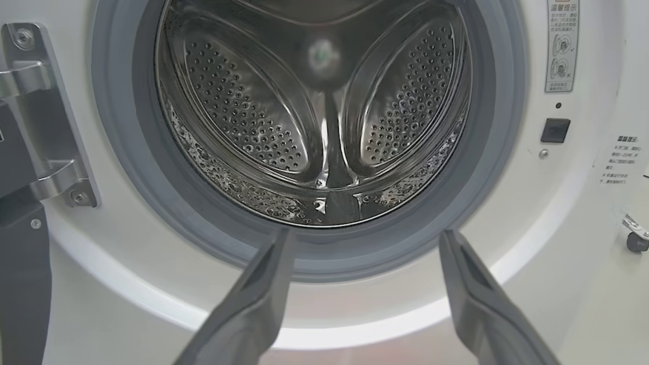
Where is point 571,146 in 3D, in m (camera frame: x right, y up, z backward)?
(0.206, 0.031, -0.281)

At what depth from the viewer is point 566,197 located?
300 mm

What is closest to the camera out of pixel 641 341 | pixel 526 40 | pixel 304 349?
pixel 526 40

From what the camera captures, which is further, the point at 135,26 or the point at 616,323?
the point at 616,323

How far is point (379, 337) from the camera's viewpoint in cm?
37.9

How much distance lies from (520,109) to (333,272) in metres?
0.225

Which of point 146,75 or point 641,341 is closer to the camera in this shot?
point 146,75

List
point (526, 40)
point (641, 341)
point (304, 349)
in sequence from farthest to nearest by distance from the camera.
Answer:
point (641, 341), point (304, 349), point (526, 40)

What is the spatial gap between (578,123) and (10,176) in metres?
0.407

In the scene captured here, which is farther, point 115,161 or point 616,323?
point 616,323

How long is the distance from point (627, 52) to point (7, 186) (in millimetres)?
437

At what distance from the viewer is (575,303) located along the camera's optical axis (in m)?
0.360

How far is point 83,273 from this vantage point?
32.6 cm

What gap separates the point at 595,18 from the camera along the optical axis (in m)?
0.241

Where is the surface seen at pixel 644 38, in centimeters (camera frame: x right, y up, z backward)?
(23.4, 10.8, -23.9)

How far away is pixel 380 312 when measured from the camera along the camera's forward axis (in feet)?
1.216

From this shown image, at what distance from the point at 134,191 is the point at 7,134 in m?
0.088

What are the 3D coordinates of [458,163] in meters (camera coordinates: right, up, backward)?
(0.116, 0.016, -0.307)

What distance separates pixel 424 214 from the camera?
0.330 metres

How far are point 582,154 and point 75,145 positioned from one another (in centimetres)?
39.9

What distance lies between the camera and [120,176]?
310 mm

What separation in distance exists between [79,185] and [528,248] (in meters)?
0.393

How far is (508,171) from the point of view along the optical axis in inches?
12.10
